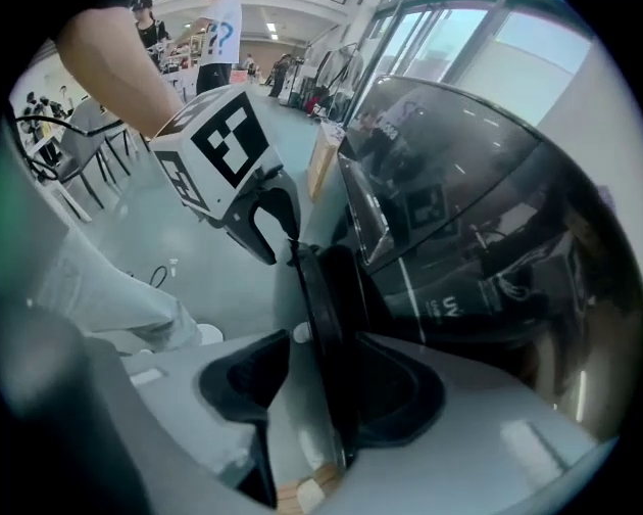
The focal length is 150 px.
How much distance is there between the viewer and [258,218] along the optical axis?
0.910 meters

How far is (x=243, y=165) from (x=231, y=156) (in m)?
0.014

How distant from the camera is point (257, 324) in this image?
0.648 meters

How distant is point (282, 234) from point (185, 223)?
1.998 ft

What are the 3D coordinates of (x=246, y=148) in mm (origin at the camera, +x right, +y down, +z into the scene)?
(-68, -98, 114)

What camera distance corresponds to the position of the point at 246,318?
64.4cm

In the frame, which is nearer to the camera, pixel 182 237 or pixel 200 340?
pixel 200 340

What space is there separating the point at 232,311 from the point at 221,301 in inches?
2.65

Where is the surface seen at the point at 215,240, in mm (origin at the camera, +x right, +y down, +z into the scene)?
(-589, -95, 758)

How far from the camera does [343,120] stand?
2278 mm

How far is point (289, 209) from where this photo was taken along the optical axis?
22.5cm

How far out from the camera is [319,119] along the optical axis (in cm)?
235.1

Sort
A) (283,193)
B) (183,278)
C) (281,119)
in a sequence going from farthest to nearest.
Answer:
(281,119), (183,278), (283,193)

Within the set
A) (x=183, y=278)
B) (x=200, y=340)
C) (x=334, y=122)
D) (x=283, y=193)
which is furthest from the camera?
(x=334, y=122)

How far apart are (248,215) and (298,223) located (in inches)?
3.22

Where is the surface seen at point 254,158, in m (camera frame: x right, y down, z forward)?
(-0.064, -0.094, 0.125)

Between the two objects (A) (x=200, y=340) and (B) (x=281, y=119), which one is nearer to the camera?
(A) (x=200, y=340)

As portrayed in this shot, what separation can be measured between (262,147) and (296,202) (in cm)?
10.3

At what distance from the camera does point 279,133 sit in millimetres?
1600

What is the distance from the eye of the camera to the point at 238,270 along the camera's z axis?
73.0 cm

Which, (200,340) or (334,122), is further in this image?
(334,122)

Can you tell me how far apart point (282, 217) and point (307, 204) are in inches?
36.22

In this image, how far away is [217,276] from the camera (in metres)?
0.683
